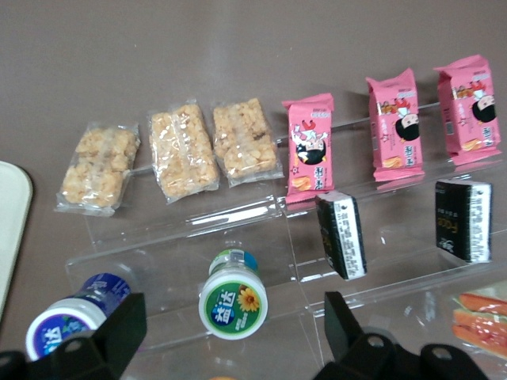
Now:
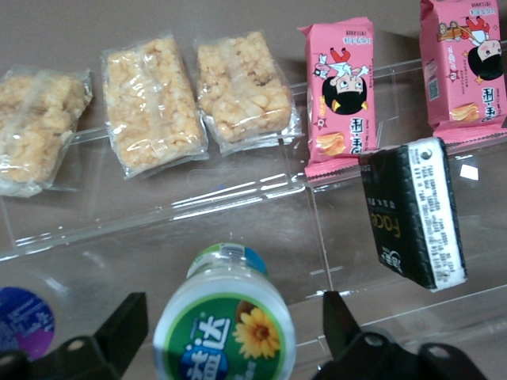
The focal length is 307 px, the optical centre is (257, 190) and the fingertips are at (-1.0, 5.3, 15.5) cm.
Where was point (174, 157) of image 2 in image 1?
[199, 191]
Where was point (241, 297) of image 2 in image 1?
[240, 283]
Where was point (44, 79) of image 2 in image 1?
[111, 134]
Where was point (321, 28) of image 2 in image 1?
[296, 107]
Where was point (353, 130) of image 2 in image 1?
[316, 174]
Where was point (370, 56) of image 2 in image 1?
[329, 125]
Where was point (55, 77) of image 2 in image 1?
[117, 132]
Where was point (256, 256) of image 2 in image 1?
[250, 259]
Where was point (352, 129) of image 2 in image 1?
[316, 174]
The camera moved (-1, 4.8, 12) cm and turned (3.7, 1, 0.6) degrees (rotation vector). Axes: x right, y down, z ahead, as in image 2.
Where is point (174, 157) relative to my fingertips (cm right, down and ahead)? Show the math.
Same point in image 1: (199, 191)
Lens distortion: small
Corrected for the turn = (199, 191) rotated by (-3.7, -1, -0.6) degrees = (193, 212)
Shift in y = 212 - 157 = 55 px
Pixels from centre = 212 - 190 = 22 px
Depth = (focal length * move down - pixels from centre * move ahead) / shift = (307 * 4.8 - 22 * 12) / 55 = (1473.6 - 264) / 55 = 1209.6 / 55 = 22.0 cm
Right of the camera = (x - centre x) * depth / focal length = (174 - 257) * 22.0 / 307 = -5.9 cm
Down from the camera = (y - centre y) * depth / focal length = (157 - 190) * 22.0 / 307 = -2.4 cm
From the fingertips = (right, down, depth) - fingertips = (-5.9, -2.4, 22.0) - (-1.0, 5.3, 15.5) = (-4.9, -7.7, 6.5) cm
Is that point where the fingertips would close? no
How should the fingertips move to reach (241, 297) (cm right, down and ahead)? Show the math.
Same point in image 1: (240, 283)
Lens distortion: small
Corrected for the turn = (240, 283) rotated by (-3.7, -1, -0.6) degrees = (235, 305)
Shift in y = 305 - 297 = 8 px, too small to triangulate
Depth by eye ≈ 11.5 cm
Right of the camera = (x - centre x) * depth / focal length = (241 - 257) * 11.5 / 307 = -0.6 cm
Down from the camera = (y - centre y) * depth / focal length = (297 - 190) * 11.5 / 307 = 4.0 cm
From the fingertips = (right, down, depth) - fingertips = (-0.6, 4.0, 11.5) - (-1.0, 5.3, 15.5) = (0.4, -1.3, -4.0) cm
Is that point where the fingertips would close? maybe
